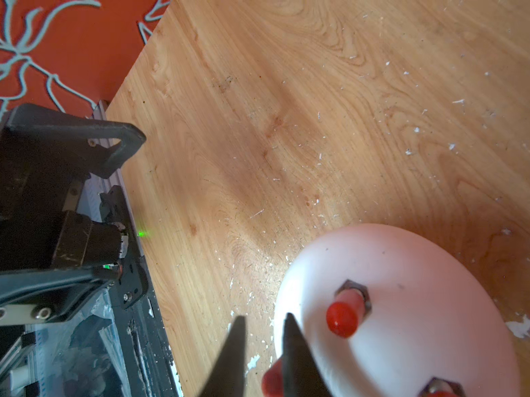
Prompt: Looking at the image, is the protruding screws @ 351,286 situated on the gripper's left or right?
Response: right

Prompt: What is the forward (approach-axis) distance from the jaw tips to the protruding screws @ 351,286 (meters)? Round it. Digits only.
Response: 0.01

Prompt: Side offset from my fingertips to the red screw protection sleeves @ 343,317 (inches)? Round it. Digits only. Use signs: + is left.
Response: -1

